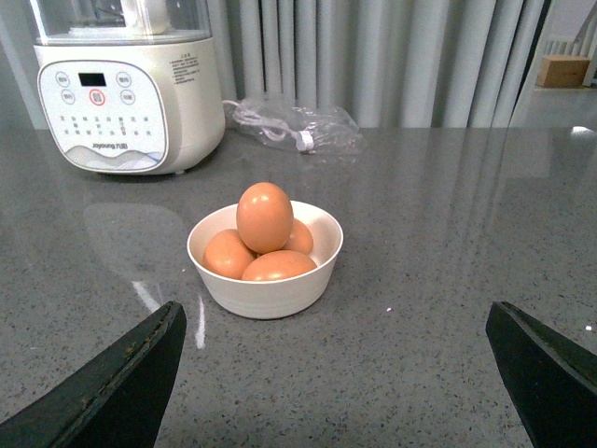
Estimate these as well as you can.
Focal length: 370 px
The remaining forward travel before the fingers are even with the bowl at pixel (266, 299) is 117 mm.
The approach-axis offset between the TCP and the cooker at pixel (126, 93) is 366 mm.
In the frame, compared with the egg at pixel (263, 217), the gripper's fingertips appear lower.
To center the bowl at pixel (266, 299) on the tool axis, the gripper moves 31 mm to the left and 97 mm down.
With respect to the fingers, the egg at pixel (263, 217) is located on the left.
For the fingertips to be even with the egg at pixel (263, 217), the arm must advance 156 mm.
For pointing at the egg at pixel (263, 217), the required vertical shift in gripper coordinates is down.
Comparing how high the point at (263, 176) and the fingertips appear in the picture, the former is higher.
